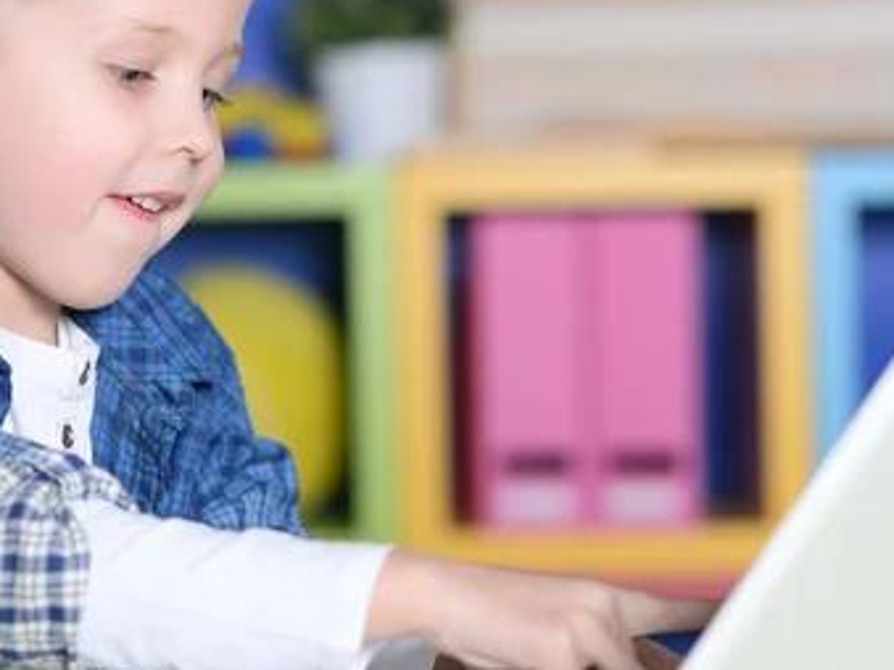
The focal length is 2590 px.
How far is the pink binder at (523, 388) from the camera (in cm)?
268.6
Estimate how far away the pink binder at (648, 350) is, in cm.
267.6
